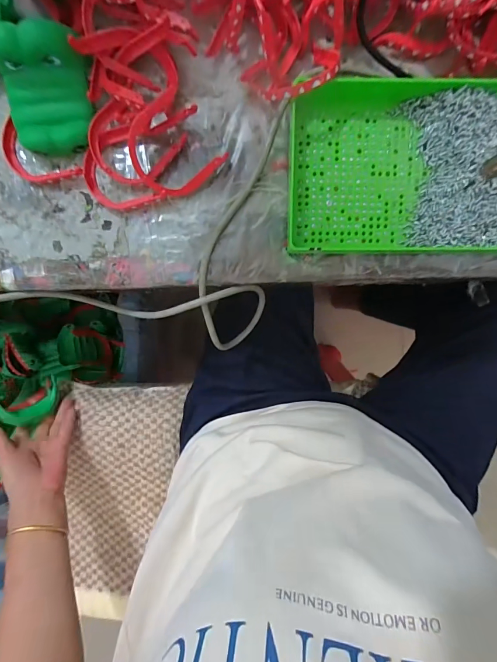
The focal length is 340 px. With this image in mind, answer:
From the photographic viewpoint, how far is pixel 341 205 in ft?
1.101

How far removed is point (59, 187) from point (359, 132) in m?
0.294

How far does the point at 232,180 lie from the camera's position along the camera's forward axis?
0.341 meters

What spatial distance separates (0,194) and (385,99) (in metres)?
0.380

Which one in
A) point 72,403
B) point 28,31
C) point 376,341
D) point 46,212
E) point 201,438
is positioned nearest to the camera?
point 28,31

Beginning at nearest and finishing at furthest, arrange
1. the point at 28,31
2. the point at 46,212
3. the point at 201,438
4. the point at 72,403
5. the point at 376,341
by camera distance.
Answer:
the point at 28,31 → the point at 46,212 → the point at 201,438 → the point at 72,403 → the point at 376,341

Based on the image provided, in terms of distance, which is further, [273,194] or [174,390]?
[174,390]

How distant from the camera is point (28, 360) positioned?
2.099 feet

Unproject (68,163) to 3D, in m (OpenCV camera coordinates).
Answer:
(-0.176, -0.163, 0.335)

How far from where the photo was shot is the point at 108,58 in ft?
1.020

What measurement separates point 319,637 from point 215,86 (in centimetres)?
43.0

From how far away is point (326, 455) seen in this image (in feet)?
1.083

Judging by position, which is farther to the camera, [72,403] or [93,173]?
[72,403]

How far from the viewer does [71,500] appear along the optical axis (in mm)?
528

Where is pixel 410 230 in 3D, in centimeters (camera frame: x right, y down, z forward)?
(15.6, -9.7, 33.6)

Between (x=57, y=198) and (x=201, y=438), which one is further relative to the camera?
(x=201, y=438)

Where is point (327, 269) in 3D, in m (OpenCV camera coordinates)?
(0.080, -0.062, 0.354)

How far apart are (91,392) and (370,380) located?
0.451 m

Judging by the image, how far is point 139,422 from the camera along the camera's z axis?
1.668ft

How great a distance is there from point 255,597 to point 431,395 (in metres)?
0.449

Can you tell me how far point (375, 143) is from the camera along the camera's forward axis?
33.2 centimetres

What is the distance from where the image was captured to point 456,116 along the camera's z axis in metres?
0.316

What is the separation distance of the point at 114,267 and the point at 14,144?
14.7 centimetres
